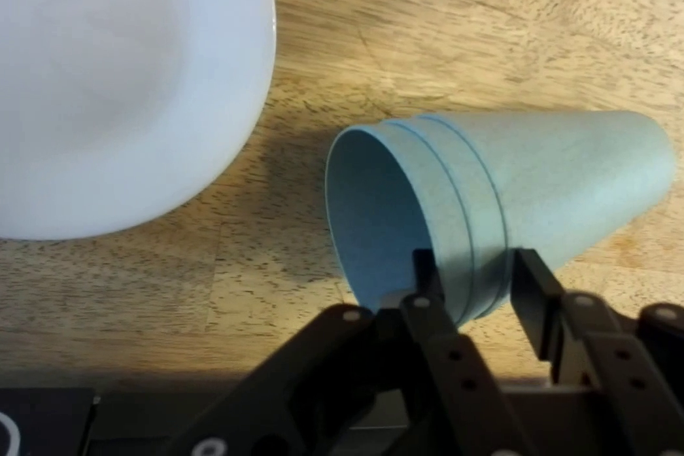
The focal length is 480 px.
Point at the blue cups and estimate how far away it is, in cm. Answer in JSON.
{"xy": [524, 182], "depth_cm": 17.1}
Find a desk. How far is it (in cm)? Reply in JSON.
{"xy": [269, 280], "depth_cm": 24.5}
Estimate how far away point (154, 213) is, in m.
0.20
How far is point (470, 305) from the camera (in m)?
0.16
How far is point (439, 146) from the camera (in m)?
0.16
